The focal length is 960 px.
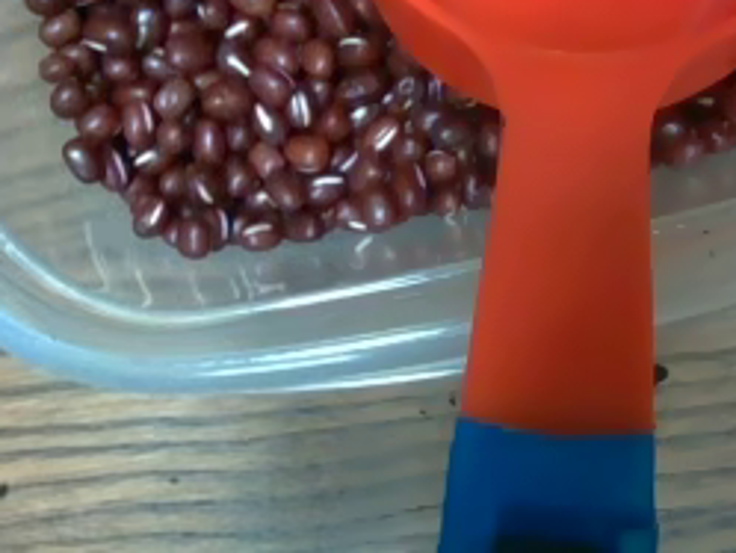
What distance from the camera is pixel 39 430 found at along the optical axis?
0.648 ft

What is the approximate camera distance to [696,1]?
0.428 feet

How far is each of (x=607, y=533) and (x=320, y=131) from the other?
0.084 meters

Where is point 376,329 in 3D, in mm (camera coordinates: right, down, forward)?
(1, 6, 112)

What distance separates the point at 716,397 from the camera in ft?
0.594

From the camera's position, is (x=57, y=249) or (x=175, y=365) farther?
(x=57, y=249)

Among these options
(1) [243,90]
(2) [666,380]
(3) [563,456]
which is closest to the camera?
(3) [563,456]

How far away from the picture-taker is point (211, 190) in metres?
0.153

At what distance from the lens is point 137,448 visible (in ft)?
0.641

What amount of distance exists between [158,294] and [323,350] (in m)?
0.085

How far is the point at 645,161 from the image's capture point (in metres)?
0.107

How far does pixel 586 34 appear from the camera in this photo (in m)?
0.130

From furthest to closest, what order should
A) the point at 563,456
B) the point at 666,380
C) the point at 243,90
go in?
the point at 666,380 > the point at 243,90 > the point at 563,456

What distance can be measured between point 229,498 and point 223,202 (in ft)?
0.231

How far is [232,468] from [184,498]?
1.2 centimetres

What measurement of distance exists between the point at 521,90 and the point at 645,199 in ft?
0.061

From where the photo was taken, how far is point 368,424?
0.189 meters

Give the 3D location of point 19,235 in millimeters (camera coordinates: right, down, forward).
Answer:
(-70, -8, 191)

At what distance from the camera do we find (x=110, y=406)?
0.196 m

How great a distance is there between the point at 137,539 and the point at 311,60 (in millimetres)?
107

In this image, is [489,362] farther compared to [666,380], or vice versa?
[666,380]

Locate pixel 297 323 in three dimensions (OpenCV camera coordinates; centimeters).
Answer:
(-0.9, 0.6, 11.4)

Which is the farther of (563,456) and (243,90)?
(243,90)
